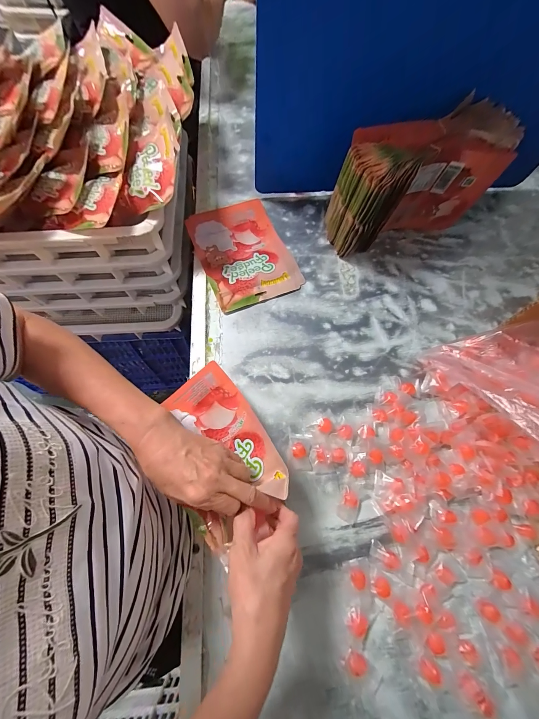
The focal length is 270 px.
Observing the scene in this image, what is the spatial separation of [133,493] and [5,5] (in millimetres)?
1743

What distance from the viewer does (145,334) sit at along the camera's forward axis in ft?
2.351

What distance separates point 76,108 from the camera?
1.680 feet

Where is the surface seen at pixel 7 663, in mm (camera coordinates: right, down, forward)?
(-155, 181, 148)

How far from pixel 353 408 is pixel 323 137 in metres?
0.506

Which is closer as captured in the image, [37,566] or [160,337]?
[37,566]

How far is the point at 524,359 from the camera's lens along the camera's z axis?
15.89 inches

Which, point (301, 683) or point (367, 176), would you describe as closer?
point (301, 683)

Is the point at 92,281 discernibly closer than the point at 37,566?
No

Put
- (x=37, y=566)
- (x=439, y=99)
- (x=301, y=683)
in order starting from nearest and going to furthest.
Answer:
(x=37, y=566)
(x=301, y=683)
(x=439, y=99)

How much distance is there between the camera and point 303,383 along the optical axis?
449 mm

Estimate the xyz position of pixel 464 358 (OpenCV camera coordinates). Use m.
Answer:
(0.290, 0.001, 0.413)

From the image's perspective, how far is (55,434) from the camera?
211 millimetres

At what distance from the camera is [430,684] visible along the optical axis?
0.302 metres

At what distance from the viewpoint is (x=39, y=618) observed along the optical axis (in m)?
0.167

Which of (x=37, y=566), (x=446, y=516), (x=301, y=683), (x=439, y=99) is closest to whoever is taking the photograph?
(x=37, y=566)

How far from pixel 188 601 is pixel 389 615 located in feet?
0.843

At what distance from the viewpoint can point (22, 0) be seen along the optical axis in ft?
3.222

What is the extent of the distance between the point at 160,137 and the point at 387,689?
82.8 cm

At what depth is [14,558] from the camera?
6.68 inches

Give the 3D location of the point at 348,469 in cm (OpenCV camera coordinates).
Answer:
(11.7, 16.5, 40.1)

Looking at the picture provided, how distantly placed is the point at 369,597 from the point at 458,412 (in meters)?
0.286

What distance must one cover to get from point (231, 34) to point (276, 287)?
986mm
